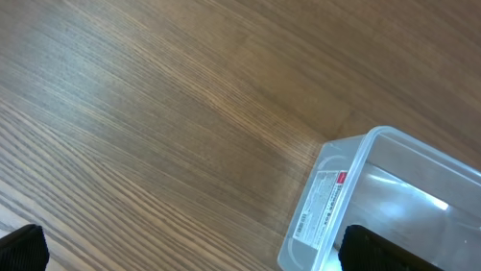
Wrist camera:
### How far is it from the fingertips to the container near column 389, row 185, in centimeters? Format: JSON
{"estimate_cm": 38.6}

